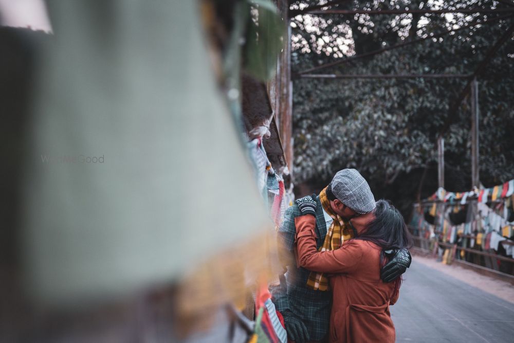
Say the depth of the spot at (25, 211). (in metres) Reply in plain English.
Seen from the camera, the spot at (25, 211) lies at a depth of 1.57 meters.

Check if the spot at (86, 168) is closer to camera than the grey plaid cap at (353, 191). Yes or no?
yes

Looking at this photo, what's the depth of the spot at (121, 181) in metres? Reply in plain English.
The spot at (121, 181) has a depth from the camera of 1.63 meters.

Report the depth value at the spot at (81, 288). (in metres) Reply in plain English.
Along the camera's viewing axis, the spot at (81, 288) is 1.58 meters out.

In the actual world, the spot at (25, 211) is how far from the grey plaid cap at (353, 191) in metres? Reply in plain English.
The spot at (25, 211) and the grey plaid cap at (353, 191) sit about 1.62 meters from each other.

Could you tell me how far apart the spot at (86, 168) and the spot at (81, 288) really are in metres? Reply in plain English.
The vector from the spot at (86, 168) to the spot at (81, 288) has a length of 0.32 meters.

